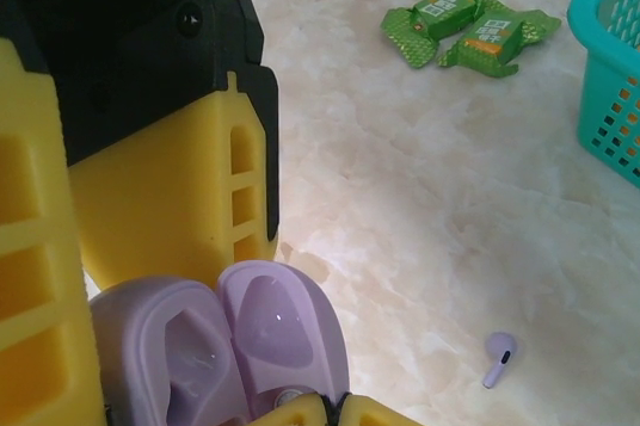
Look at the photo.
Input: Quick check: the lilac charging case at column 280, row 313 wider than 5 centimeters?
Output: nope
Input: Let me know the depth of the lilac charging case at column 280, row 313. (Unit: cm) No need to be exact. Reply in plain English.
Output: From the lens, the lilac charging case at column 280, row 313 is about 9 centimeters away.
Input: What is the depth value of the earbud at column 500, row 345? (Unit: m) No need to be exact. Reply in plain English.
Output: The earbud at column 500, row 345 is at a depth of 0.28 meters.
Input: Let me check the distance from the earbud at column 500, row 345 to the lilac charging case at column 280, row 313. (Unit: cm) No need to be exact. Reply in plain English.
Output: The direct distance between the earbud at column 500, row 345 and the lilac charging case at column 280, row 313 works out to 22 centimeters.
